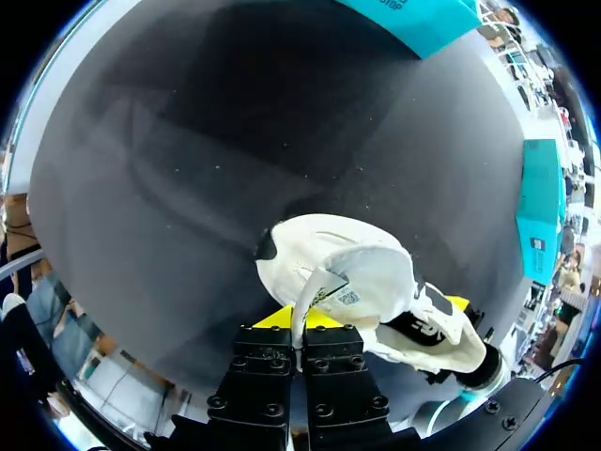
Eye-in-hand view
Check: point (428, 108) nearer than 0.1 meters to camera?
no

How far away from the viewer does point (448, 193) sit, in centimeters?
21.0

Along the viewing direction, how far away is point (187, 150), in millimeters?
162

